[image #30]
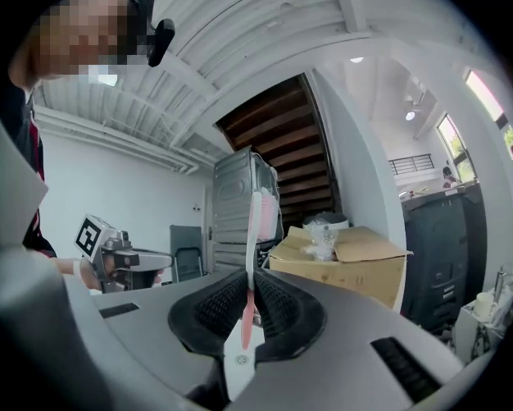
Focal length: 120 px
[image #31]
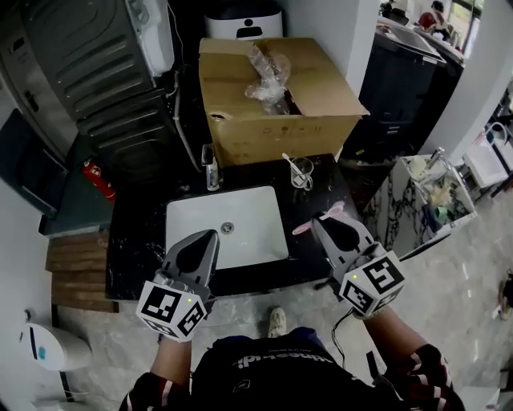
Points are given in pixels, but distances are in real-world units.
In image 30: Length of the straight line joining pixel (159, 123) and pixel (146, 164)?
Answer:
2.7 ft.
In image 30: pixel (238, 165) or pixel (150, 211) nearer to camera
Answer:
Pixel (238, 165).
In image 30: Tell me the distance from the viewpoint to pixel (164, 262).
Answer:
0.6 ft.
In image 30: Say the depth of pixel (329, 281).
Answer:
1.2 ft.
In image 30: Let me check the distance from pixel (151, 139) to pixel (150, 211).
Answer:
4.3 ft.
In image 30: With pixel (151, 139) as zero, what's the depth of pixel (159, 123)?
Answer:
-0.8 ft.
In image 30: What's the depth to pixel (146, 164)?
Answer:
5.9 ft.
